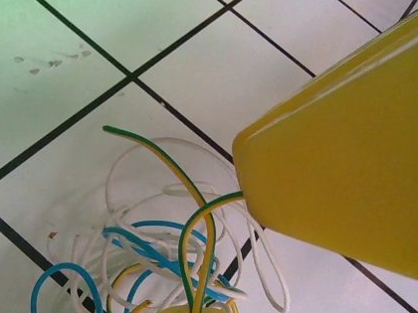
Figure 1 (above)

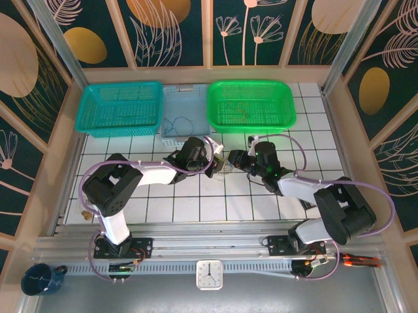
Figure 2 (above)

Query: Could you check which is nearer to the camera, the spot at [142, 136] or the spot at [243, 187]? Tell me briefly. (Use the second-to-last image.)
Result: The nearer one is the spot at [243, 187].
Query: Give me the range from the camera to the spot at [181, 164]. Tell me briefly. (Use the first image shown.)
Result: Estimated at 19.1 centimeters.
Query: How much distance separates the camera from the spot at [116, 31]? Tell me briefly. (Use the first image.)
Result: The camera is 22.1 centimeters from the spot at [116, 31].
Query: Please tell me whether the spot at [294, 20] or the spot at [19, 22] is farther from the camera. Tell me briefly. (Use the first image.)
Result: The spot at [294, 20] is further.
